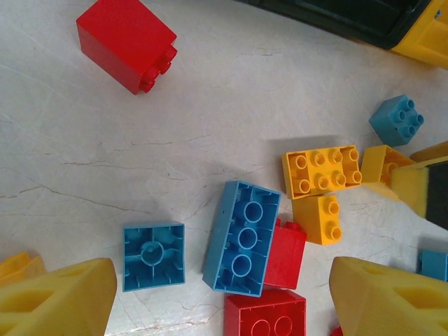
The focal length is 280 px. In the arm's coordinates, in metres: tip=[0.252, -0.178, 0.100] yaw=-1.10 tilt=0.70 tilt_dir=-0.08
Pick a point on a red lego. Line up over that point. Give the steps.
Red lego: pixel (276, 314)
Where the gripper would land: (174, 247)
Offset right in the picture ~ 0.064 m
Offset up in the picture ~ -0.045 m
Picture right, in the arm's axes = (cos(yaw), sin(yaw)) = (cos(-1.10), sin(-1.10)) = (0.454, -0.891)
Picture up, in the arm's axes = (-sin(yaw), cos(yaw)) = (0.891, 0.454)
Move = offset right * picture right + offset up * picture up = 0.064 * (0.454, -0.891) + (-0.045) * (0.891, 0.454) = (-0.011, -0.077) m
New position = tip + move = (0.252, -0.178) + (-0.011, -0.077) = (0.241, -0.255) m
Length of the move = sqrt((-0.011)**2 + (-0.077)**2) = 0.078 m
Lined up to begin with (within 0.02 m)? 0.078 >= 0.02, so no
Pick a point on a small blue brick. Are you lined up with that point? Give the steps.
Small blue brick: pixel (395, 122)
Where the gripper would land: (174, 247)
Offset right in the picture ~ 0.184 m
Offset up in the picture ~ 0.089 m
Picture right, in the arm's axes = (cos(yaw), sin(yaw)) = (cos(-1.10), sin(-1.10)) = (0.454, -0.891)
Picture up, in the arm's axes = (-sin(yaw), cos(yaw)) = (0.891, 0.454)
Move = offset right * picture right + offset up * picture up = 0.184 * (0.454, -0.891) + 0.089 * (0.891, 0.454) = (0.163, -0.124) m
New position = tip + move = (0.252, -0.178) + (0.163, -0.124) = (0.415, -0.302) m
Length of the move = sqrt(0.163**2 + (-0.124)**2) = 0.205 m
Lined up (within 0.02 m)? 0.205 >= 0.02, so no
